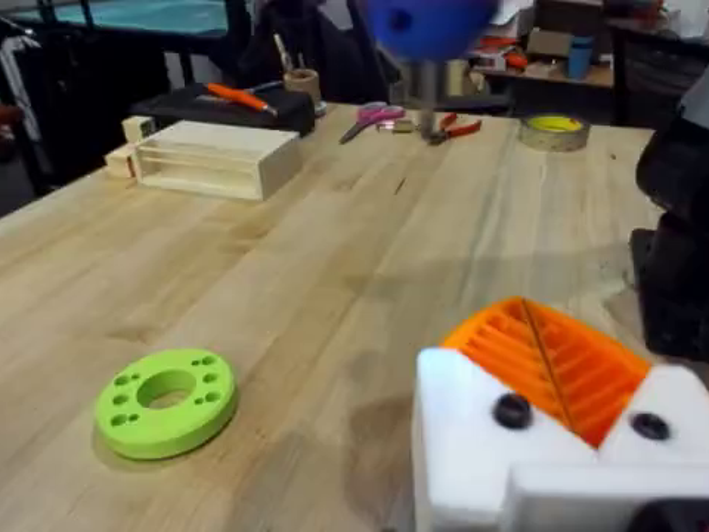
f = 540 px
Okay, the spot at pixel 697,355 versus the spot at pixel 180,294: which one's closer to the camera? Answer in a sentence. The spot at pixel 697,355 is in front.
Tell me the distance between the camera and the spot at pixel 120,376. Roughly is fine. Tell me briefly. Maybe 15 inches.
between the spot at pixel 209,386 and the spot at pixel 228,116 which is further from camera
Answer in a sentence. The spot at pixel 228,116 lies farther out.
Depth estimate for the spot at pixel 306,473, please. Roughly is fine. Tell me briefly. 13 inches from the camera.
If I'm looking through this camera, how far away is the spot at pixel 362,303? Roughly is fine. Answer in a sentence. The camera is 19 inches from the spot at pixel 362,303.
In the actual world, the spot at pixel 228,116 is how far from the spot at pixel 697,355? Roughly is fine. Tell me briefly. About 26 inches.
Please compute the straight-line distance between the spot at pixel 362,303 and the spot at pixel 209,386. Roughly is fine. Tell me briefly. Roughly 6 inches in a straight line.
